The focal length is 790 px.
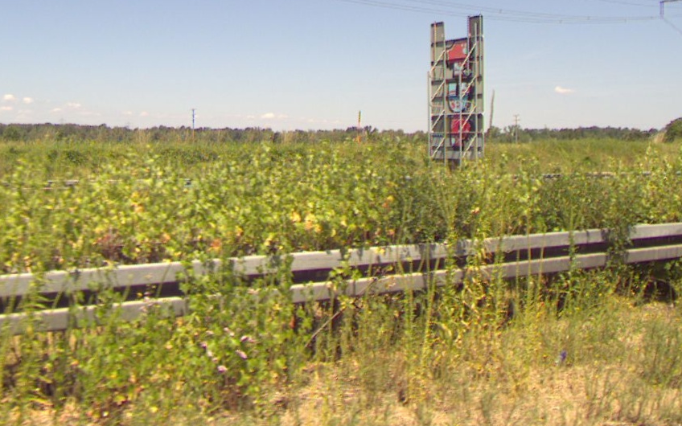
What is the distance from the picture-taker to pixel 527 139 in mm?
45401

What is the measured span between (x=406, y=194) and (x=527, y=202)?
1422mm

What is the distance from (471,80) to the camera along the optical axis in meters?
35.8

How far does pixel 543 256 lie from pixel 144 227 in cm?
339

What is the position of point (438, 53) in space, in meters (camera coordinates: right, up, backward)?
(4.40, 7.08, -37.28)

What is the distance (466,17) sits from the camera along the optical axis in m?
35.8

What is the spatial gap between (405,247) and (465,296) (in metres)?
0.48

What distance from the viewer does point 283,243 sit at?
4724 millimetres

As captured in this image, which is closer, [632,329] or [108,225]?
[108,225]

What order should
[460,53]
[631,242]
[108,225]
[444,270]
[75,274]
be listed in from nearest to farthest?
[75,274], [108,225], [444,270], [631,242], [460,53]

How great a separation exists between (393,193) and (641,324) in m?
1.82

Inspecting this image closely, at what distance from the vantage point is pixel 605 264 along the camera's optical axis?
287 inches

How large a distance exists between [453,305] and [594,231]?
2.17m

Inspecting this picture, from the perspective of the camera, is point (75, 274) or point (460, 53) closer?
point (75, 274)

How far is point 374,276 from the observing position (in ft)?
17.2

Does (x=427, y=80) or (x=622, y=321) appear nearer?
(x=622, y=321)

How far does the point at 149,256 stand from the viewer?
438 centimetres

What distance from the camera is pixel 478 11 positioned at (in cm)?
3539

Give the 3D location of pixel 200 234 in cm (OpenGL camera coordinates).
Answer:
(-85, -13, -477)

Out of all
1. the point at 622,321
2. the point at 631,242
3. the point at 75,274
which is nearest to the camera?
the point at 75,274

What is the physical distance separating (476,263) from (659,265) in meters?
3.07

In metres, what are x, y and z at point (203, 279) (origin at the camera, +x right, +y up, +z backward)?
(-0.75, -0.35, -4.32)

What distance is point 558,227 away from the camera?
6533mm
